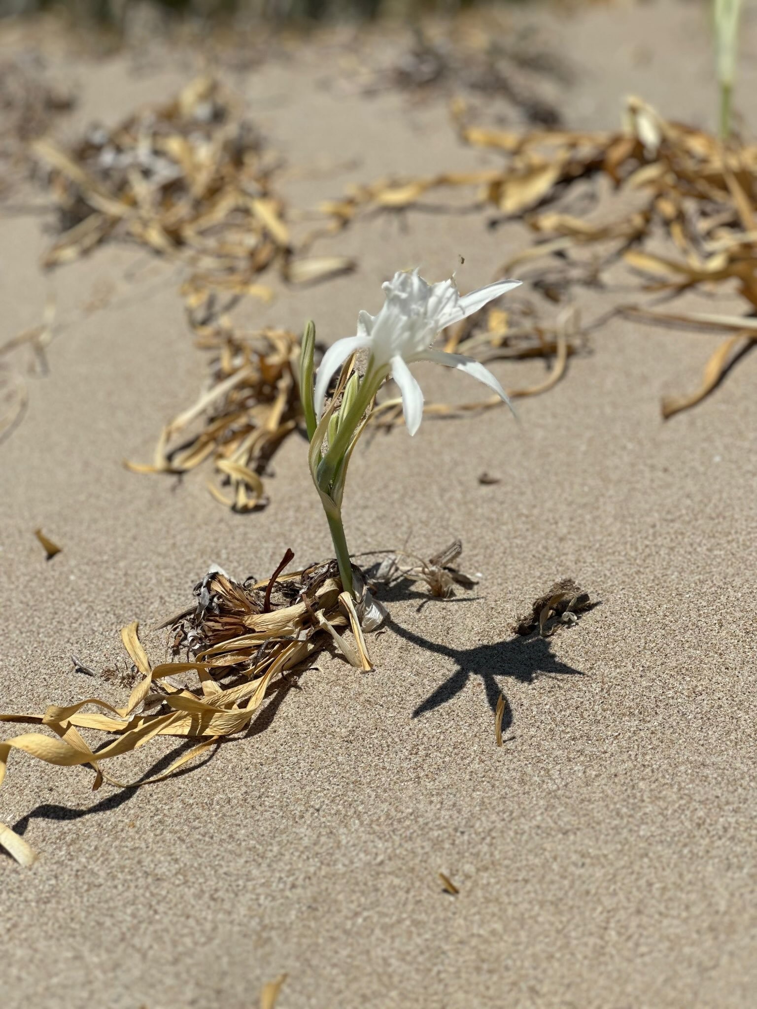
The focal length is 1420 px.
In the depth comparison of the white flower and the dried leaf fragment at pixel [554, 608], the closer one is the white flower.
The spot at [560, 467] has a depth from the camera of 94.9 cm.
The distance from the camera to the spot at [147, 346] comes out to 113.3 cm.
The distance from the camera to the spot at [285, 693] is 78.4 cm.
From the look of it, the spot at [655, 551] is 85.8 cm from the camera.
